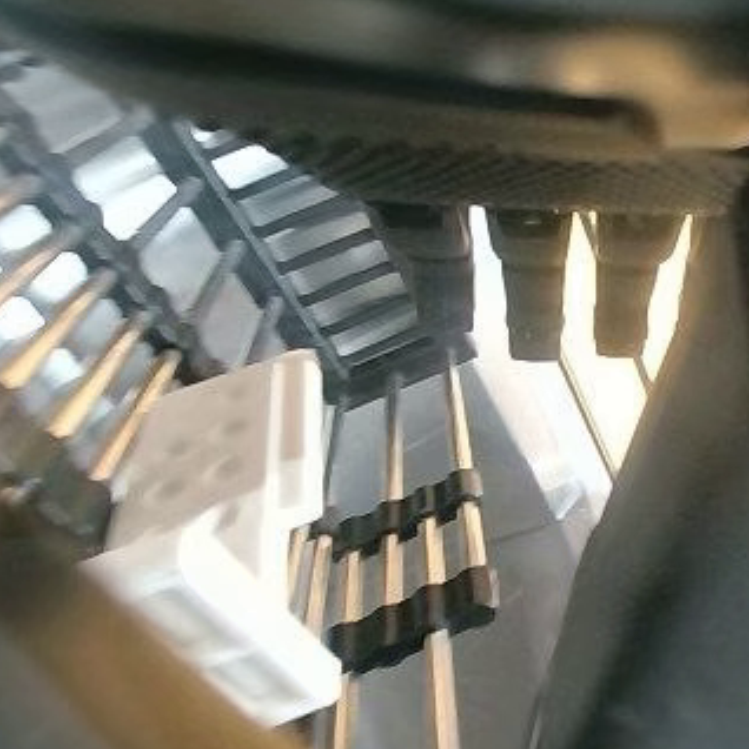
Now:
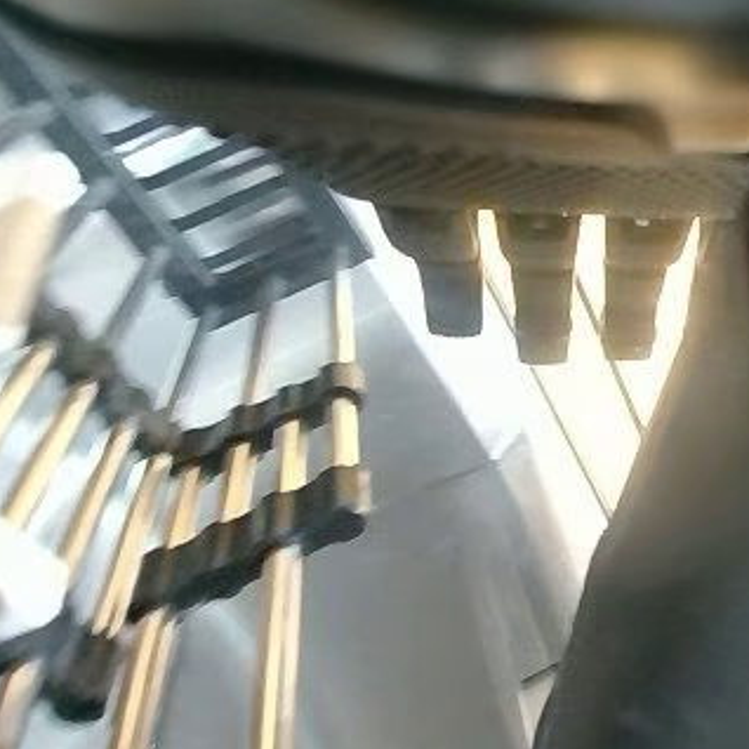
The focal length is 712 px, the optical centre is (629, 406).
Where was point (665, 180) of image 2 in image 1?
on the gripper
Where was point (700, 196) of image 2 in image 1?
on the gripper
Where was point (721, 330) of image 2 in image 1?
on the gripper
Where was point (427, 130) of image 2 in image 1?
on the gripper
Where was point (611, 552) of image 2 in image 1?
on the gripper
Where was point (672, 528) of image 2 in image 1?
on the gripper
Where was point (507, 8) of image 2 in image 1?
on the gripper
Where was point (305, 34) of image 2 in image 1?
on the gripper
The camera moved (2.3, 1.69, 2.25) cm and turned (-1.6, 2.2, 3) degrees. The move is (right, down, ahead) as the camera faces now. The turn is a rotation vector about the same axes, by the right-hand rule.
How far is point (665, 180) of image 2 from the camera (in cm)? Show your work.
Same point in image 1: it moves with the camera, so can't triangulate
Estimated depth ≈ 6.2 cm
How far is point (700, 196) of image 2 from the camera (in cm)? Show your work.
Same point in image 1: it moves with the camera, so can't triangulate
Estimated depth ≈ 6.6 cm
